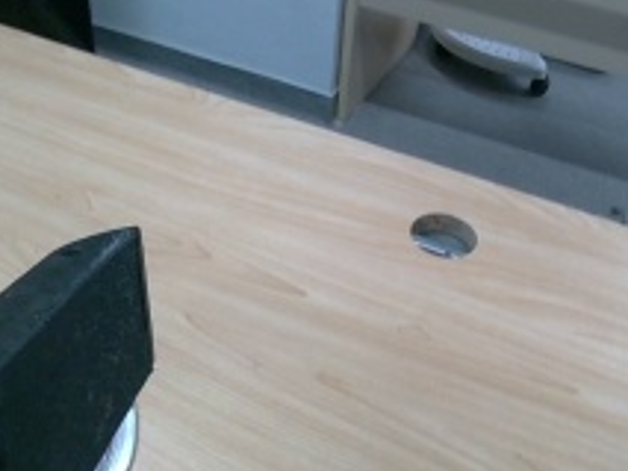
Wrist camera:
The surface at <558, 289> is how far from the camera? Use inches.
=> 17 inches
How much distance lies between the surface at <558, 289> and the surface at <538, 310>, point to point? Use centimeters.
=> 3 centimeters
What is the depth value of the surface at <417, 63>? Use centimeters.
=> 199 centimeters
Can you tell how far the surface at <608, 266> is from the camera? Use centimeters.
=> 45 centimeters
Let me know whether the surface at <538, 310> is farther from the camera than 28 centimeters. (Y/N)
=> Y
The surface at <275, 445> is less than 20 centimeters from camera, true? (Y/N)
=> N
